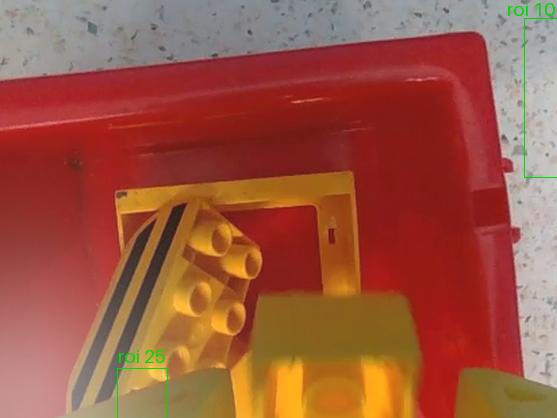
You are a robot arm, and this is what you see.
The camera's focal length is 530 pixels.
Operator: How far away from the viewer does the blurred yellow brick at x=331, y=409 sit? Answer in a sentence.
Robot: The depth is 10 centimeters.
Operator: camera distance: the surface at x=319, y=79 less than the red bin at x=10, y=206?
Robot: Yes
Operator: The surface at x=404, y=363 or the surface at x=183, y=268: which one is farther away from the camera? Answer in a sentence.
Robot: The surface at x=183, y=268 is further away.
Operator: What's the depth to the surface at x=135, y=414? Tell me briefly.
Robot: Approximately 8 centimeters.
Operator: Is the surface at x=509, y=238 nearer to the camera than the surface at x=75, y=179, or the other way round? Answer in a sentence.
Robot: The surface at x=509, y=238 is the nearer one.
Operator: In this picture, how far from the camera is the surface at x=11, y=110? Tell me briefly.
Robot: 10 centimeters or so.
